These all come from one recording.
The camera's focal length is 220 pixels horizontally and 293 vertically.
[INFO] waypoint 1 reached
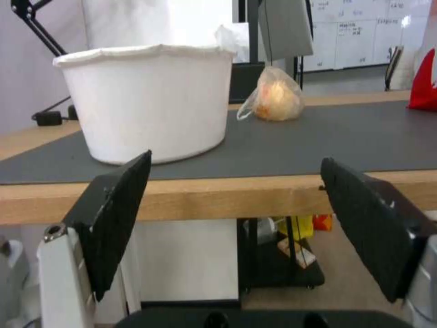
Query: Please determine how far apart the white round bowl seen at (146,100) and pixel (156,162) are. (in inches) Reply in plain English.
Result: Somewhere around 2.3 inches.
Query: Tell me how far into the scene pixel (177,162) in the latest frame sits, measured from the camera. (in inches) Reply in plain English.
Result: I'd estimate 10.6 inches.
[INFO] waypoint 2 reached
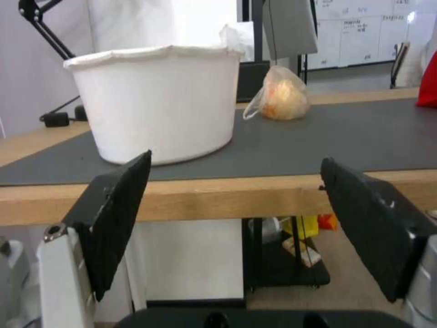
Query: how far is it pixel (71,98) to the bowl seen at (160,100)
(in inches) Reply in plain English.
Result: Around 31.7 inches, point to point.
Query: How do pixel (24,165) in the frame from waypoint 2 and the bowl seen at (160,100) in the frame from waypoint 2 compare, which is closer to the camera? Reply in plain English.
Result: The bowl seen at (160,100) in the frame from waypoint 2.
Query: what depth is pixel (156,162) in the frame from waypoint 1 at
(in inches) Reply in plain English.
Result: About 10.3 inches from the camera.
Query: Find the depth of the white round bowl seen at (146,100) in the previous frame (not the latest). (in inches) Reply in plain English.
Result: Somewhere near 9.1 inches.
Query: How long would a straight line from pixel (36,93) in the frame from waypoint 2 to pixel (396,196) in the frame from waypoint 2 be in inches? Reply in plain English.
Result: Close to 44.1 inches.
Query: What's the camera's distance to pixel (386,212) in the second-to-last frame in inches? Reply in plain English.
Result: About 3.2 inches from the camera.
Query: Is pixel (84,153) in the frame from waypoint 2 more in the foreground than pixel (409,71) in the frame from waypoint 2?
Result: yes
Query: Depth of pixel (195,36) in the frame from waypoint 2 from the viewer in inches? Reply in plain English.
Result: The depth is 31.4 inches.
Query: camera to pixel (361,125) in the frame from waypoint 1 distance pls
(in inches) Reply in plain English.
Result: I'd estimate 14.3 inches.
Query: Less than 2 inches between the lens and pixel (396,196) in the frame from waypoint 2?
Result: no
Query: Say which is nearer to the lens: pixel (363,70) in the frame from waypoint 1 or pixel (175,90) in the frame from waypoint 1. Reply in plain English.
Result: Pixel (175,90) in the frame from waypoint 1.
